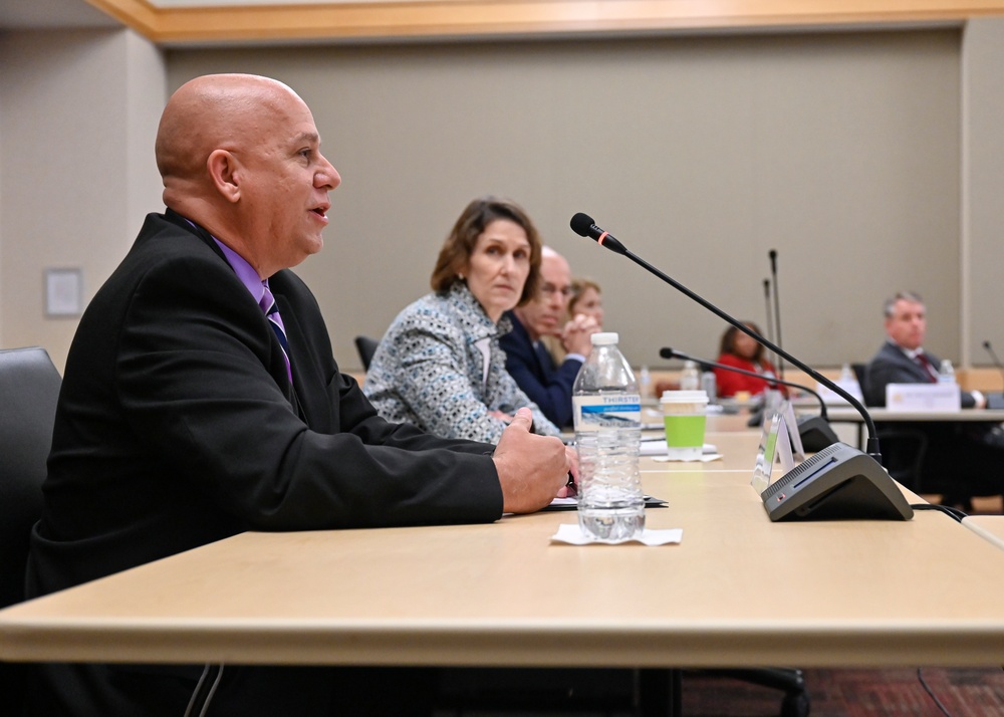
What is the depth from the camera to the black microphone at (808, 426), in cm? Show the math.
Opposite edges: (665, 347), (821, 450)
True span parallel to the image plane ≈ 38.5 cm
Span in pixels = √((821 − 665)² + (450 − 347)²) = 187 px
Focal length ≈ 980 px
Depth = focal length × true span ÷ span in pixels = 980 × 38.5 ÷ 187 = 201.8 cm
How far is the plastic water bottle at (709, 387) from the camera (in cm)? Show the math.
Opposite edges: (710, 371), (711, 403)
True span parallel to the image plane ≈ 18.1 cm
Span in pixels = √((711 − 710)² + (403 − 371)²) = 32 px
Depth = focal length × true span ÷ span in pixels = 980 × 18.1 ÷ 32 = 554.3 cm
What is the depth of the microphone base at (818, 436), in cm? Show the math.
Opposite edges: (807, 415), (817, 452)
True span parallel to the image plane ≈ 7.9 cm
Span in pixels = √((817 − 807)² + (452 − 415)²) = 38 px
Depth = focal length × true span ÷ span in pixels = 980 × 7.9 ÷ 38 = 203.7 cm
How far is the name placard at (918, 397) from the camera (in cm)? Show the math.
Opposite edges: (885, 397), (960, 398)
True span parallel to the image plane ≈ 35.2 cm
Span in pixels = √((960 − 885)² + (398 − 397)²) = 75 px
Depth = focal length × true span ÷ span in pixels = 980 × 35.2 ÷ 75 = 459.9 cm
